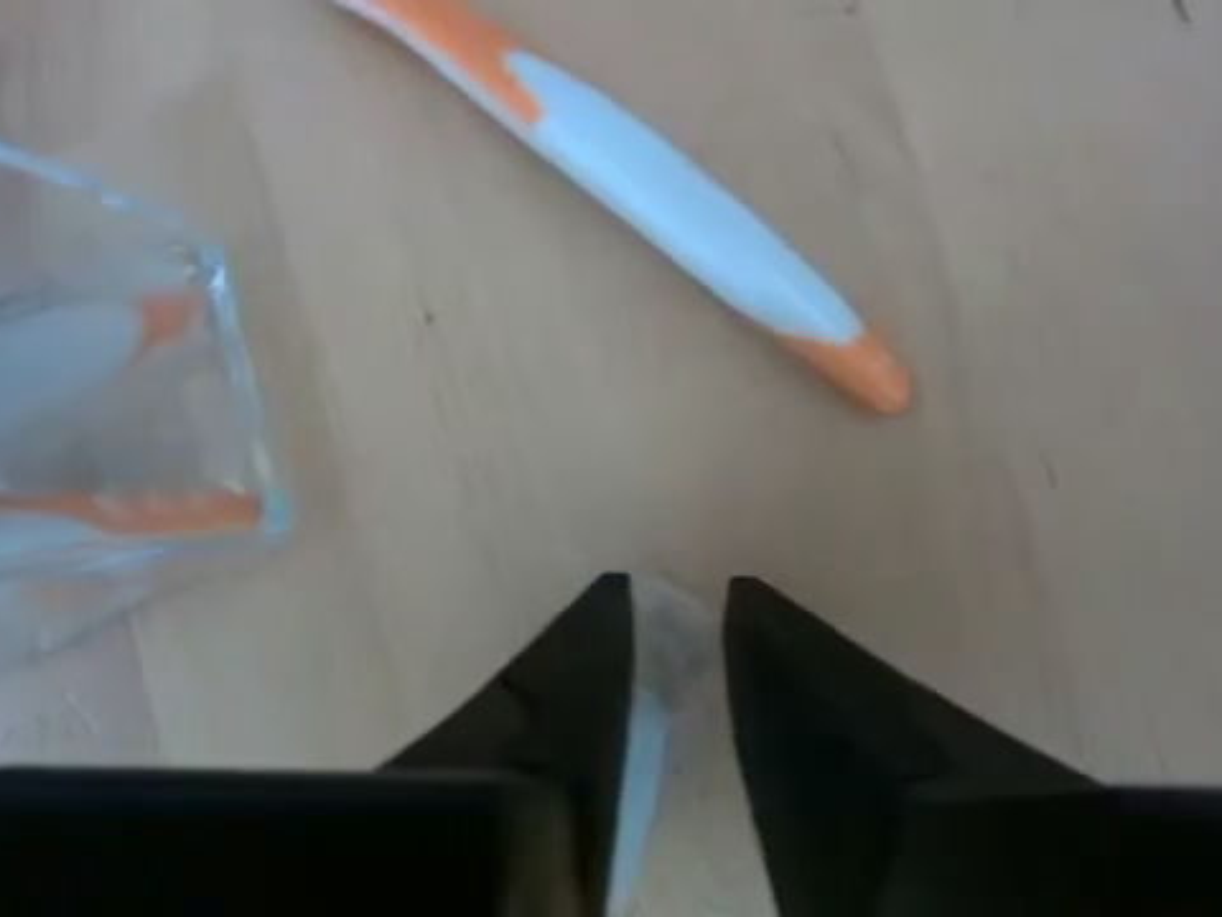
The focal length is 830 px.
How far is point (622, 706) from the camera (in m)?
0.084
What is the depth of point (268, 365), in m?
0.132
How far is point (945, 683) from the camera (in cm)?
10.7
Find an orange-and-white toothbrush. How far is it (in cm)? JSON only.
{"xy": [566, 118], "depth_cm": 11.0}
